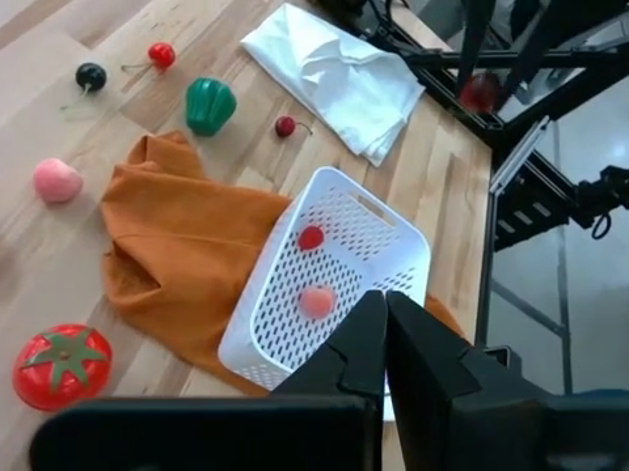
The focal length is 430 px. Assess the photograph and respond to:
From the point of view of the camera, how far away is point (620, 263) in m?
2.93

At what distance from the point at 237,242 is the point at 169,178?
8.2 cm

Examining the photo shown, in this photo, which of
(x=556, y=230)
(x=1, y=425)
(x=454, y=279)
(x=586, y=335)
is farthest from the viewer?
(x=556, y=230)

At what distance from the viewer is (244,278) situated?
1.307 ft

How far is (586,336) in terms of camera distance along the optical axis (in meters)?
2.32

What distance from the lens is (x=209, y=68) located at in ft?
1.61

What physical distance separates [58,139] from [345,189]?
0.824ft

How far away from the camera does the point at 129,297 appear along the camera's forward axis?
1.103 ft

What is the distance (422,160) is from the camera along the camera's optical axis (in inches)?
24.98

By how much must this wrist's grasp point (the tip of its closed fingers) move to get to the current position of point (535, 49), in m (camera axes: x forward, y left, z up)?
(0.139, -0.114, 0.134)

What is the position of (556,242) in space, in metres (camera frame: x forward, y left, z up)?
(2.549, -1.529, -0.044)

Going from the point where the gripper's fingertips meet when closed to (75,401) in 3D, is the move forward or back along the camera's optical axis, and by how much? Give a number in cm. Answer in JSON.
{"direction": "forward", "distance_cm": 17.2}

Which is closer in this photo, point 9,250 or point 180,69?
point 9,250

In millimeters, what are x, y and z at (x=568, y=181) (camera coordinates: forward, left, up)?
(835, -527, 114)

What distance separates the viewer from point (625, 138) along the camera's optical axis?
3.76 m

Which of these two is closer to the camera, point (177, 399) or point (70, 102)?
point (177, 399)

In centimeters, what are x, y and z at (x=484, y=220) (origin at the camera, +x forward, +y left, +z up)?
(66.3, -27.4, 2.5)

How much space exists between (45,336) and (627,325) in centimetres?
329.7

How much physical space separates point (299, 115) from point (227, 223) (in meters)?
0.20

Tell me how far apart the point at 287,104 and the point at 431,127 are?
272mm

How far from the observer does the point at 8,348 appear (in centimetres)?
30.6

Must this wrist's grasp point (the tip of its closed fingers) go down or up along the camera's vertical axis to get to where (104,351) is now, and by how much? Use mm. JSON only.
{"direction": "down", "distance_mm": 57}

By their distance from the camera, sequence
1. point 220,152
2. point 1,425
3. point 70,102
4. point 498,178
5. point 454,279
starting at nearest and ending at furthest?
point 1,425
point 70,102
point 220,152
point 454,279
point 498,178

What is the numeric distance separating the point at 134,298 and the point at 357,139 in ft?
1.13

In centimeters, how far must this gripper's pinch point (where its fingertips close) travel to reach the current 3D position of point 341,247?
36.6

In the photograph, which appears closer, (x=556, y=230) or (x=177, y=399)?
(x=177, y=399)

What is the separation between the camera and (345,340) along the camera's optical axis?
0.250 feet
